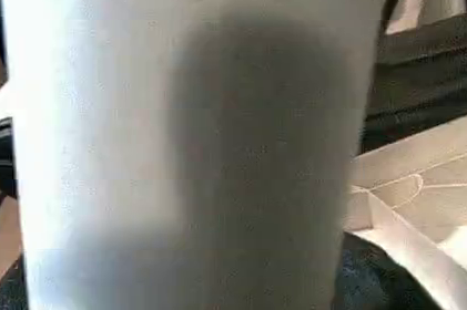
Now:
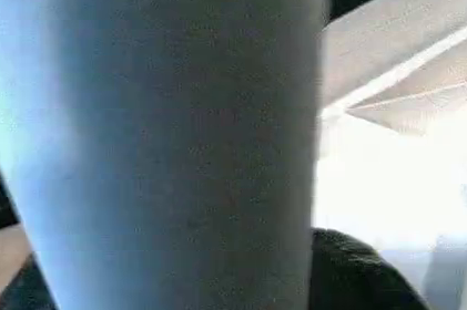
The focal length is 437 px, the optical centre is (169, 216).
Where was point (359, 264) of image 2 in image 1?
on the gripper
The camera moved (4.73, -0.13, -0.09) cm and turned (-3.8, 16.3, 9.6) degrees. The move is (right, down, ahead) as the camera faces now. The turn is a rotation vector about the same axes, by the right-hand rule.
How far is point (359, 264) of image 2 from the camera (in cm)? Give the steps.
In image 1: it moves with the camera, so can't triangulate
Depth ≈ 8.0 cm
